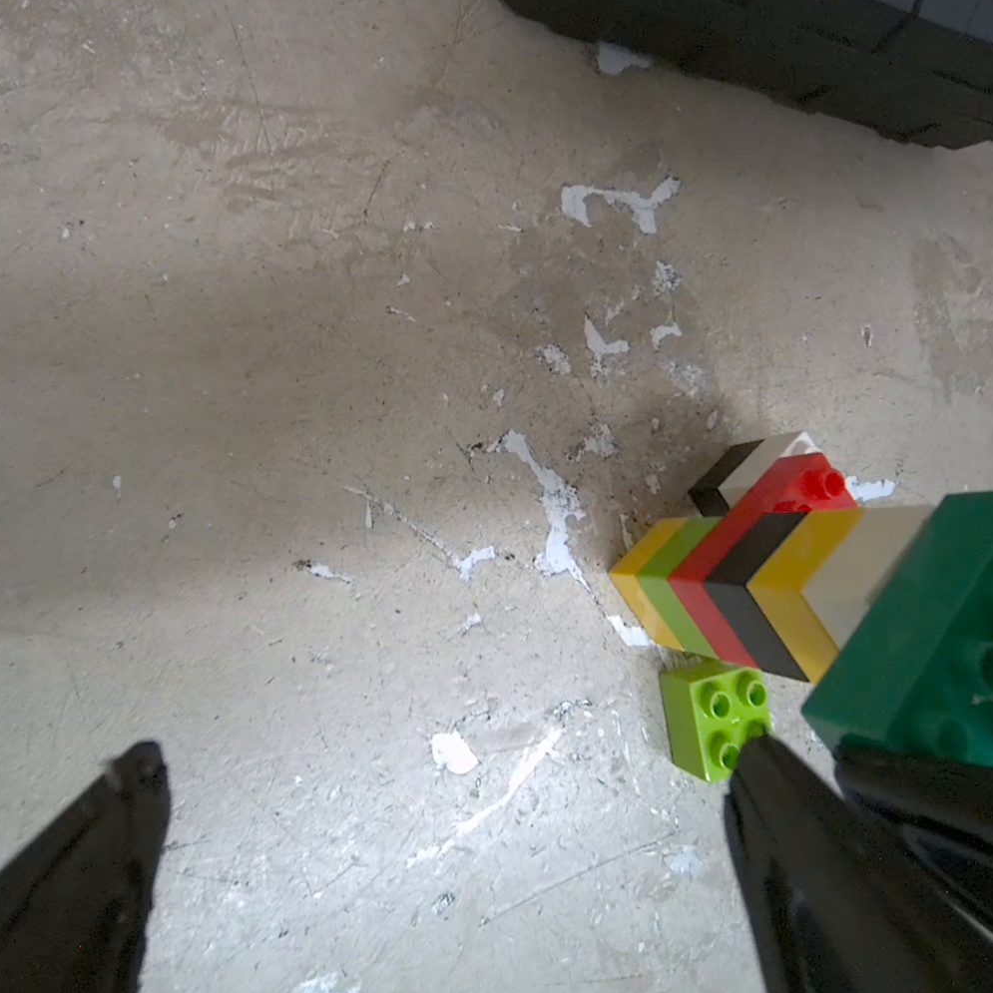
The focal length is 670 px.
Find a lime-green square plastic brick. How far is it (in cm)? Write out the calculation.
Location: (715, 697)
Endpoints: (666, 728), (769, 711)
Span in the image = sqrt((769 - 666)^2 + (728 - 711)^2) = 104 px
True span ≈ 3.7 cm
Depth = focal length * true span / span in the image = 670 * 3.7 / 104 = 23.8 cm
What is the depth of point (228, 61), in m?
0.240
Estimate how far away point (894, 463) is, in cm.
31.1
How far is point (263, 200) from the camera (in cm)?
23.6
